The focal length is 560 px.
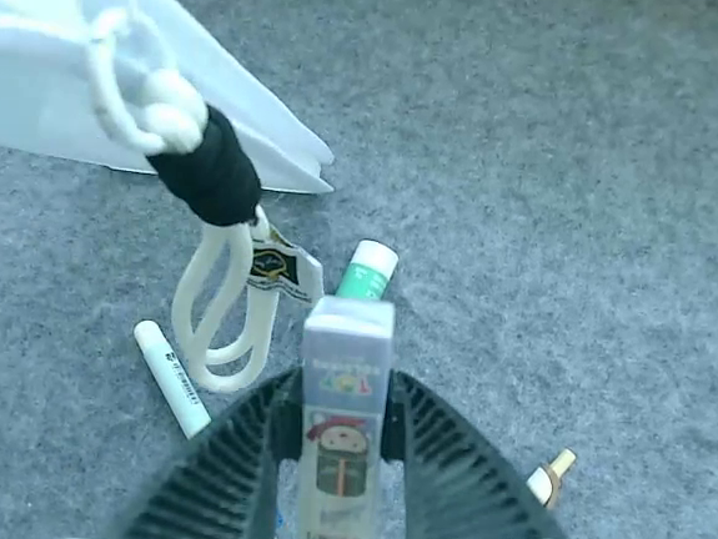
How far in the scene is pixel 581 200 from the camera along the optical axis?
0.27 m

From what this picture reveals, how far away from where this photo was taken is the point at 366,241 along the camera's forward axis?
0.837ft

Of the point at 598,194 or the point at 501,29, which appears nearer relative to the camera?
the point at 598,194

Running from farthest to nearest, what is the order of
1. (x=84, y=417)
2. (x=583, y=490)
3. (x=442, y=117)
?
1. (x=442, y=117)
2. (x=84, y=417)
3. (x=583, y=490)

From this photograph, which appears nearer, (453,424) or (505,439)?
(453,424)

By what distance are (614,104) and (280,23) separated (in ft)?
0.61

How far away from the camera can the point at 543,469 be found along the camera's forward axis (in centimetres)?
22.3

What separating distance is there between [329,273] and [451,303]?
2.33 inches

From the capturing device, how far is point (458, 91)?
0.30 meters

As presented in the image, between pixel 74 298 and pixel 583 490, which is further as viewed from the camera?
pixel 74 298

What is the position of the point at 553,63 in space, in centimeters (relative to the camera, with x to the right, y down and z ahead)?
(10.3, -11.0, 29.9)

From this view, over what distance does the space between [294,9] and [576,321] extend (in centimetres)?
23.0

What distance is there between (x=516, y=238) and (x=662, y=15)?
157mm

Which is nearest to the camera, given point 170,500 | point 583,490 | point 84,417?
point 170,500

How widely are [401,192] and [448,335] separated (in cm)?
7.5

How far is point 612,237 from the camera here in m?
0.26

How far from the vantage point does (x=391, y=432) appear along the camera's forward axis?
11.4cm

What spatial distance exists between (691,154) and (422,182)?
13.2cm

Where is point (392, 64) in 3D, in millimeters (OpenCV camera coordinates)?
(18, -111, 307)

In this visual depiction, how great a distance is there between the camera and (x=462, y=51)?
30.6 centimetres

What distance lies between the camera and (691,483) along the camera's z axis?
223 millimetres

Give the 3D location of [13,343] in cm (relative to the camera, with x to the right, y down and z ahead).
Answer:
(-16.1, 3.5, 26.7)

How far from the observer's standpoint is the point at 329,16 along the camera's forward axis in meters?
0.32
